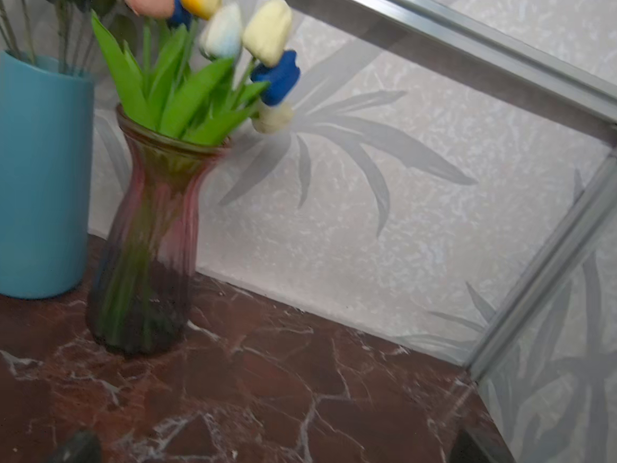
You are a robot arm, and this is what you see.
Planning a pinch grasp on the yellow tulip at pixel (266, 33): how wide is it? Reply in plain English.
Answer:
The yellow tulip at pixel (266, 33) has a width of 3.1 centimeters.
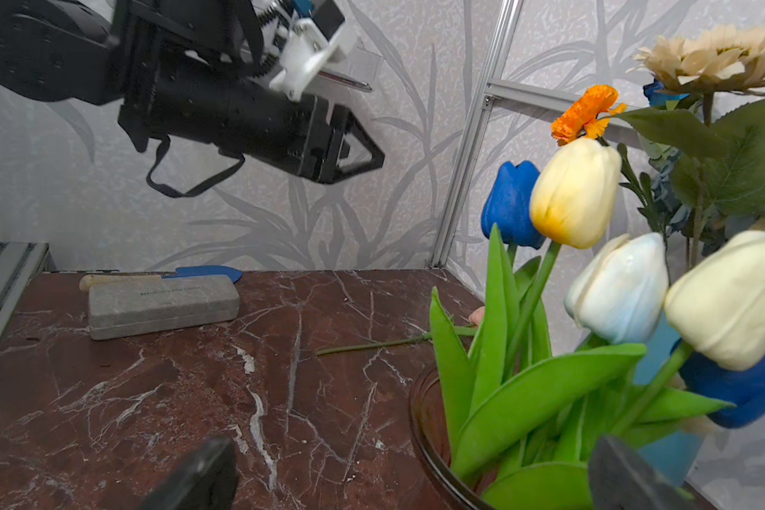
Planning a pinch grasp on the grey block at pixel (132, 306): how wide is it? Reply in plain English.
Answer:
The grey block at pixel (132, 306) has a width of 6.4 centimeters.
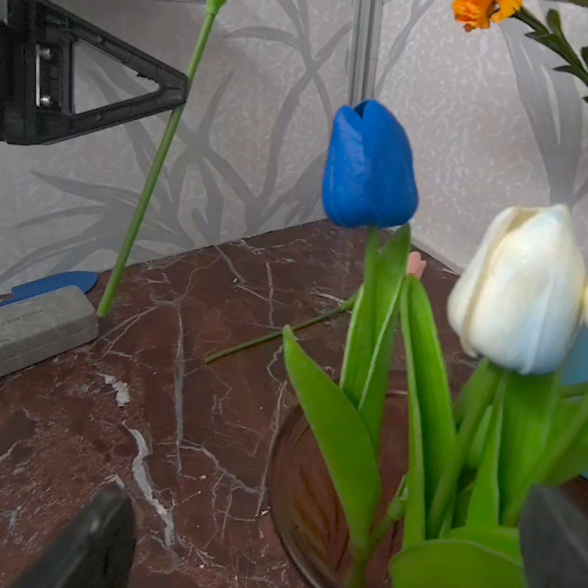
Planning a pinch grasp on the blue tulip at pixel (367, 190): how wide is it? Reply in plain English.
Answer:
The blue tulip at pixel (367, 190) has a width of 2.9 centimeters.
